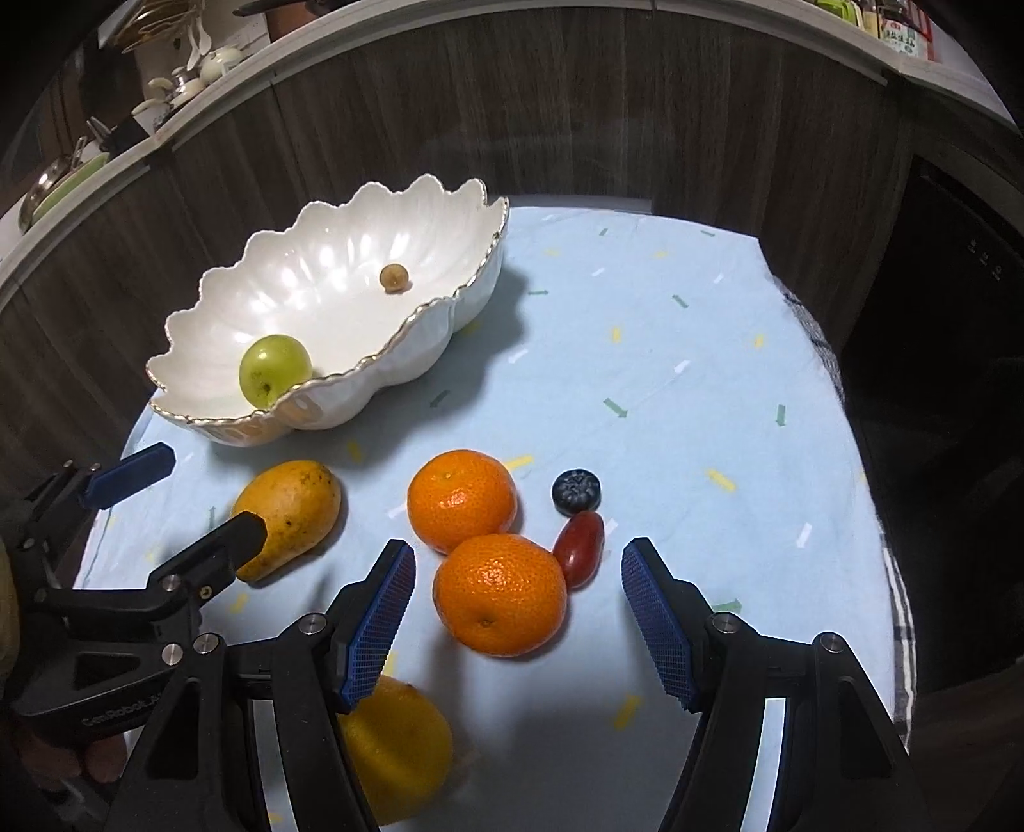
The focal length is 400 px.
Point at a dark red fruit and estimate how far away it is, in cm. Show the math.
Location: (577, 550)
Edges: (558, 538), (600, 559)
Size in pixels = √((600 - 558)² + (559 - 538)²) = 47 px
Actual size ≈ 1.9 cm
Distance = focal length × actual size / size in pixels = 400 × 1.9 / 47 = 16.2 cm
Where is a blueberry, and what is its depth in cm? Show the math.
Location: (577, 489)
Edges: (552, 498), (599, 485)
Size in pixels = √((599 - 552)² + (498 - 485)²) = 49 px
Actual size ≈ 2.1 cm
Distance = focal length × actual size / size in pixels = 400 × 2.1 / 49 = 17.1 cm
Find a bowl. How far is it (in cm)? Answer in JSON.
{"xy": [307, 281], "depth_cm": 31.0}
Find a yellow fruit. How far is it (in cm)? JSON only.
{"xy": [296, 498], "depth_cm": 15.9}
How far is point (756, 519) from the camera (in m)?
0.154
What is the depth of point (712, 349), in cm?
21.8
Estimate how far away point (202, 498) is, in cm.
19.8
